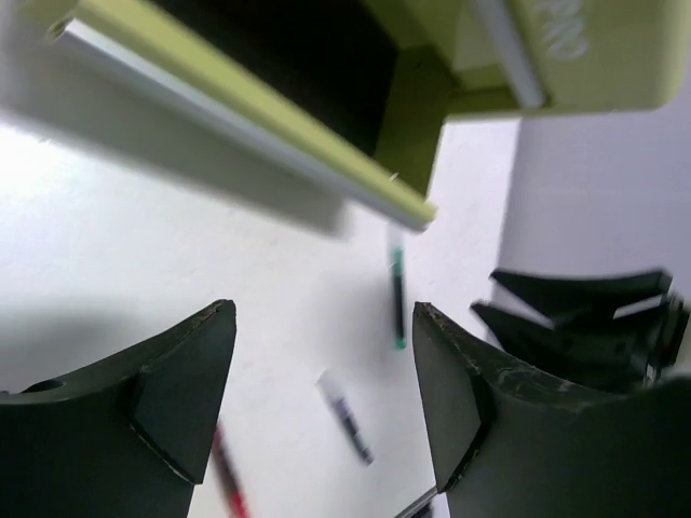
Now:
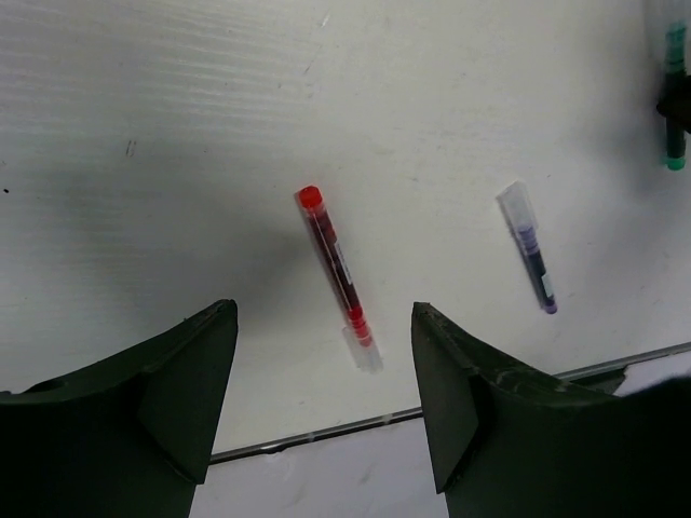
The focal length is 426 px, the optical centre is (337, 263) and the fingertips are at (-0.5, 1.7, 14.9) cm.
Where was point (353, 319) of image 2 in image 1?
[235, 508]
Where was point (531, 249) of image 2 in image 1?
[344, 415]
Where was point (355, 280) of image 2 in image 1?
[239, 466]
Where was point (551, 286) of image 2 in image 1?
[363, 440]
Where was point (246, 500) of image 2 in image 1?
out of view
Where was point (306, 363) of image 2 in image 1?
out of view
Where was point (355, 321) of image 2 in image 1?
[238, 508]
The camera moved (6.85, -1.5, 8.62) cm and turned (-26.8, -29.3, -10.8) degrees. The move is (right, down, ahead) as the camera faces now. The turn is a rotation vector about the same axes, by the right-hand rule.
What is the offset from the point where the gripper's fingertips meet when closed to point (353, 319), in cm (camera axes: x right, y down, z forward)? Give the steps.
Match in image 1: (235, 508)
Lens distortion: small
Without the rotation = (235, 508) rotated by (26.8, 29.3, 10.8) degrees = (438, 283)
Shift in x = 438 - 353 = 85 px
Pixels from centre = 438 - 337 = 101 px
Depth = (focal length * move right - pixels from centre * move ahead) / shift = (426 * 6.85 - 101 * 8.62) / 85 = (2918.1 - 870.62) / 85 = 2047.48 / 85 = 24.1 cm
Right of the camera = (x - centre x) * depth / focal length = (353 - 337) * 24.1 / 426 = 0.9 cm
Down from the camera = (y - centre y) * depth / focal length = (319 - 263) * 24.1 / 426 = 3.2 cm
Offset = (right, down, depth) - fingertips = (0.9, 3.2, 24.1) - (-0.5, 1.7, 14.9) = (1.4, 1.5, 9.2) cm
Is that point where the fingertips would close? no
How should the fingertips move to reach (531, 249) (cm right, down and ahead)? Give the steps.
Match in image 1: (344, 415)
Lens distortion: small, but the shift is too small to rely on once the turn is undone
Depth by eye ≈ 26.8 cm
Right of the camera = (x - centre x) * depth / focal length = (531 - 337) * 26.8 / 426 = 12.2 cm
Down from the camera = (y - centre y) * depth / focal length = (249 - 263) * 26.8 / 426 = -0.9 cm
Offset = (right, down, depth) - fingertips = (12.2, -0.9, 26.8) - (-0.5, 1.7, 14.9) = (12.7, -2.6, 11.9) cm
Is that point where the fingertips would close? no
